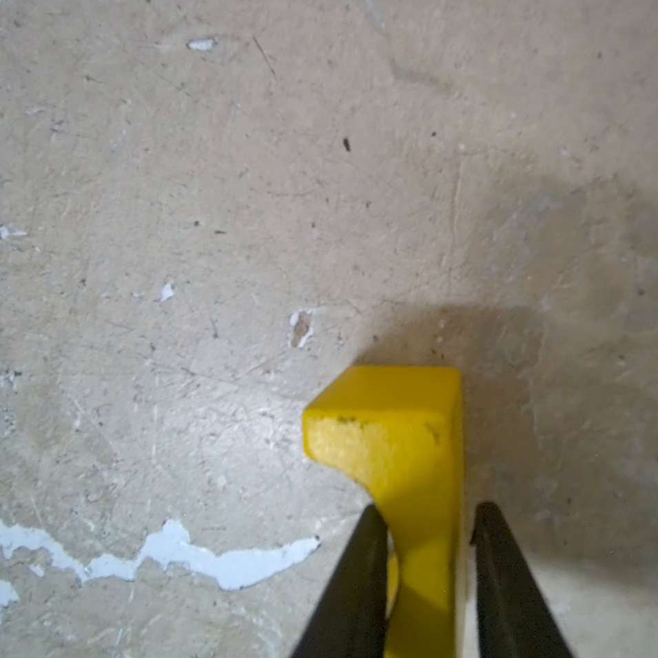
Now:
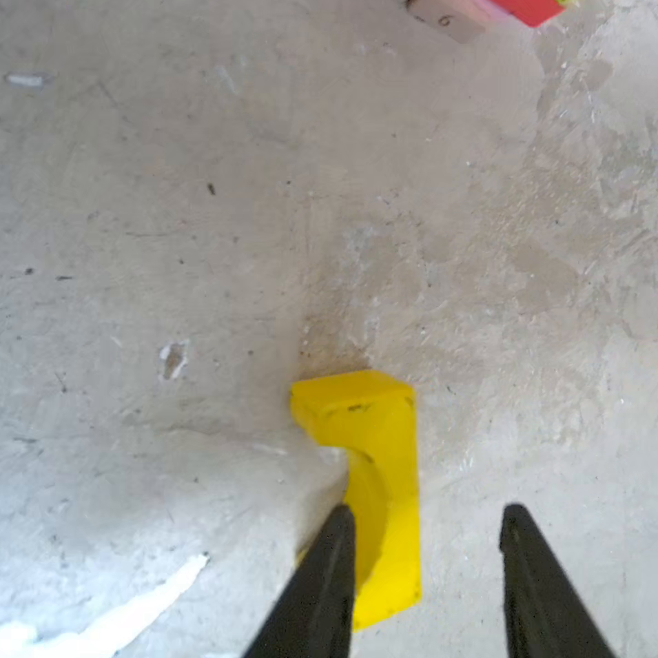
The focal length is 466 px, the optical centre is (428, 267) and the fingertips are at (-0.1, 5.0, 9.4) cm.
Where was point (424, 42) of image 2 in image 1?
out of view
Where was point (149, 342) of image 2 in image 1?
[281, 306]
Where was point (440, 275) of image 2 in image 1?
out of view
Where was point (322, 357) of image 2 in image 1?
[460, 363]
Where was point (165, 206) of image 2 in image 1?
[302, 164]
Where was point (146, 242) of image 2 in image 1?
[284, 202]
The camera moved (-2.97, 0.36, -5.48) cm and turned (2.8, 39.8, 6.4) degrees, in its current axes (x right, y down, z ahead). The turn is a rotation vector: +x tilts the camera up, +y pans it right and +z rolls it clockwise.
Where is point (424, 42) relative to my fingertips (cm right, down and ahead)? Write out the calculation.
Same point in image 1: out of view, so can't triangulate
Estimated depth ≈ 16.3 cm
Right of the camera ≈ -0.1 cm
Down from the camera ≈ -7.4 cm
From the fingertips = (right, down, depth) - fingertips = (-0.1, -7.4, 16.3) - (-0.1, 5.0, 9.4) = (0.0, -12.4, 6.9) cm
If I closed now, would that point be between the fingertips? no
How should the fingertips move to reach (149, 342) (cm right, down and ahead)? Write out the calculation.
Same point in image 1: (281, 306)
Lens distortion: small
Corrected for the turn = (281, 306) rotated by (-2.8, -39.8, -6.4) degrees = (-287, 426)
Parallax in x = -287 - 149 = -436 px
Pixels from centre = -287 - 428 = -715 px
Depth = (focal length × move right - pixels from centre × move ahead) / parallax = (466 × (-2.97) - (-715) × (-5.48)) / (-436) = (-1384.02 - 3918.2) / (-436) = -5302.22 / (-436) = 12.2 cm
Right of the camera = (x - centre x) × depth / focal length = (149 - 428) × 12.2 / 466 = -7.3 cm
Down from the camera = (y - centre y) × depth / focal length = (342 - 267) × 12.2 / 466 = 2.0 cm
From the fingertips = (right, down, depth) - fingertips = (-7.3, 2.0, 12.2) - (-0.1, 5.0, 9.4) = (-7.2, -3.0, 2.8) cm
If I closed now, would that point be between the fingertips? no
